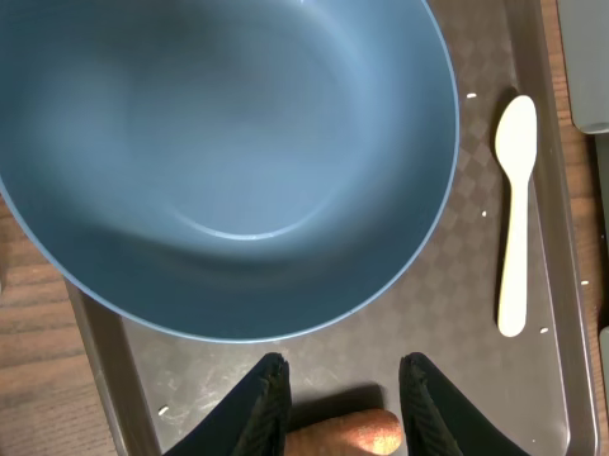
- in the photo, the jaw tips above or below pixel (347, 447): Above
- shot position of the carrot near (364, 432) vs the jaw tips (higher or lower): Lower
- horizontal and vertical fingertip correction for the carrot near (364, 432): Right 1.4 cm and down 13.3 cm
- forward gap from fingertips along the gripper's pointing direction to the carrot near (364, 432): 8.7 cm
